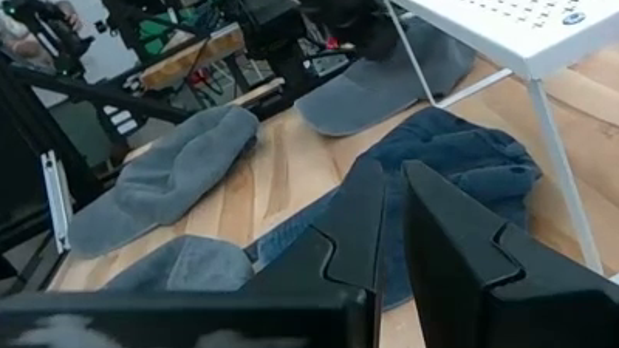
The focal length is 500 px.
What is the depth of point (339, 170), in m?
0.531
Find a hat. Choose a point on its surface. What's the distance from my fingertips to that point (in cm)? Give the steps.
Where the fingertips would meet: pixel (401, 187), depth ≈ 10.9 cm
Hat: pixel (164, 181), depth ≈ 63.5 cm
Ahead = object depth - fingertip depth = 63.5 - 10.9 = 52.6 cm
Right of the fingertips ≈ -24.9 cm
Down from the fingertips ≈ 8.3 cm
Straight-line distance = √(ahead² + right² + down²) = √(52.6² + (-24.9)² + 8.3²) = 58.8 cm
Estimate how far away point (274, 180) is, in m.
0.580
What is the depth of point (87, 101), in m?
0.727
